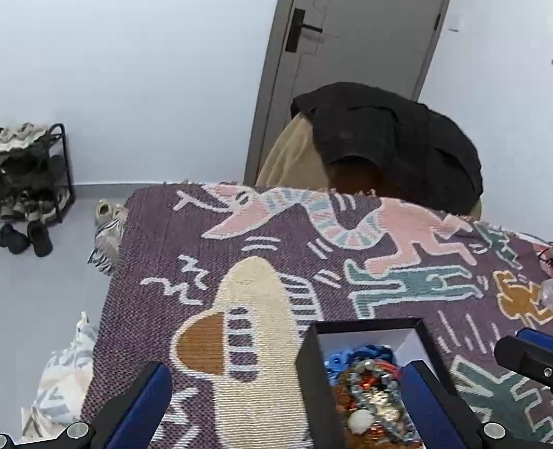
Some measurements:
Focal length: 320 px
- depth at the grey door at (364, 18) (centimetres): 135
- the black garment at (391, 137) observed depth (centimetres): 65
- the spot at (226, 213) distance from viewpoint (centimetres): 42
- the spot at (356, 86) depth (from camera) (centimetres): 69
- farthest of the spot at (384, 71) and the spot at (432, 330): spot at (384, 71)
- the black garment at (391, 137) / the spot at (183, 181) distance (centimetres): 135
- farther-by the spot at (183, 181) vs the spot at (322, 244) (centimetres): 135
